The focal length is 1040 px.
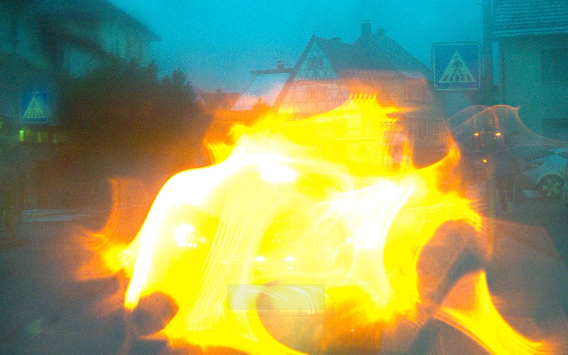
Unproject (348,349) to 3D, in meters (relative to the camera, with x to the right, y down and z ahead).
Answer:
(0.45, 1.18, 7.17)

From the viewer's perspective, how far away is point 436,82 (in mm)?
16989

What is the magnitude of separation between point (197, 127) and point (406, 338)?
27680mm

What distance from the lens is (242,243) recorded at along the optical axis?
23.9 ft

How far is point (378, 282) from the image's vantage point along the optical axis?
7.23 metres

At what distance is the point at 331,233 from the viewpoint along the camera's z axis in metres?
7.33

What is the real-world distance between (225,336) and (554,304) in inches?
162

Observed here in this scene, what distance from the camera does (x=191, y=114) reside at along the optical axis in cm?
3560

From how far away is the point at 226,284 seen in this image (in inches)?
284

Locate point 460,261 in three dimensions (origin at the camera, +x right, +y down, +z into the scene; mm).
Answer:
(2461, 1164, 14469)

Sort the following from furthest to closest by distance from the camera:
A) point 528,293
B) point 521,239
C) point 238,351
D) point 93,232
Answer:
point 93,232, point 521,239, point 528,293, point 238,351

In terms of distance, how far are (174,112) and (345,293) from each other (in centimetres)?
2814

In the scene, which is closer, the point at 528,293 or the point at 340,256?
the point at 340,256

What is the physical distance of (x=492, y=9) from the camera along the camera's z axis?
658 inches

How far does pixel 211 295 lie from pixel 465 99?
1051 cm

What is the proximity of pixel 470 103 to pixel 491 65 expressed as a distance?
705 mm

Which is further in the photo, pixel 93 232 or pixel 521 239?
pixel 93 232

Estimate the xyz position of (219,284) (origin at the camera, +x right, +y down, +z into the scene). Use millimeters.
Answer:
(-452, 741, 7246)

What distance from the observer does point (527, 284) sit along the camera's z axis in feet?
38.1

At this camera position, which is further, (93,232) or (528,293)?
(93,232)

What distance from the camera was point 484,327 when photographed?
9267 millimetres

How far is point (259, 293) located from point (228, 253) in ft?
1.15

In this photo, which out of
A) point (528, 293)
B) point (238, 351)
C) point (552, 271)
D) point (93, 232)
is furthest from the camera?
point (93, 232)
